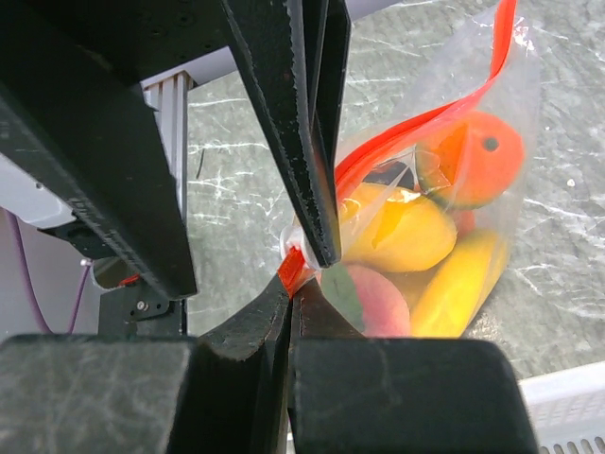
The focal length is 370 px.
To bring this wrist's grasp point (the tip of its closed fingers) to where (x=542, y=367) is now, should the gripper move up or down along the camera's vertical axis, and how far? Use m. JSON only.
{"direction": "down", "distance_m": 0.100}

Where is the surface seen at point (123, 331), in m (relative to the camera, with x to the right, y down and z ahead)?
(-0.232, 0.132, 0.458)

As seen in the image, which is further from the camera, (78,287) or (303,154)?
(78,287)

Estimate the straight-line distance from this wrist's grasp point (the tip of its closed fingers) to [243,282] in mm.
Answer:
296

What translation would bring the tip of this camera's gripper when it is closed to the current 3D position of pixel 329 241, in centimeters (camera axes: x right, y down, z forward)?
(1.1, -1.4, -4.6)

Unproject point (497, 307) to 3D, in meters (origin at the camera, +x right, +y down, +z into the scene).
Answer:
(0.169, 0.074, 0.332)

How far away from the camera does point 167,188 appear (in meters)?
0.121

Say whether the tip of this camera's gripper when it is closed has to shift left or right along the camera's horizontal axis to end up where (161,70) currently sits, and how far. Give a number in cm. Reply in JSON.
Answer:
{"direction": "left", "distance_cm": 4.7}

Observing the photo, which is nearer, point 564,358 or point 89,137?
point 89,137

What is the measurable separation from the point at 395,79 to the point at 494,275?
0.883ft

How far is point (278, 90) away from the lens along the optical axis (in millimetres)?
75

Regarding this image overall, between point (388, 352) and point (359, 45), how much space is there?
1.767 ft

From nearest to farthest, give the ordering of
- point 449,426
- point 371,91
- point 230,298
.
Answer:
point 449,426, point 230,298, point 371,91

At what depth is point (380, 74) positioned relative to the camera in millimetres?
474

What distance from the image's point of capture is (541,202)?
0.352m

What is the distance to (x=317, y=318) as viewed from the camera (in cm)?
8.8

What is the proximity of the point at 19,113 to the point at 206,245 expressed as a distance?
40.1 centimetres

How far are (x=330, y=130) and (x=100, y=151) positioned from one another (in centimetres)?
6.3

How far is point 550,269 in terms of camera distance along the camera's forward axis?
329mm

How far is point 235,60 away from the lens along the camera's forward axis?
0.243ft

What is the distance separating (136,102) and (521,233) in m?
0.346

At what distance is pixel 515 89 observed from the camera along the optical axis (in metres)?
0.402

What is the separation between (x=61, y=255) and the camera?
554 mm

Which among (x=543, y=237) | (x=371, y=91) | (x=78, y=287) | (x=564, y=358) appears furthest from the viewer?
(x=78, y=287)

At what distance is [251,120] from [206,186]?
0.371 feet

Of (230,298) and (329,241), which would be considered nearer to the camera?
(329,241)

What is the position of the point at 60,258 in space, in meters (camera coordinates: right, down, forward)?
(-0.374, 0.050, 0.552)
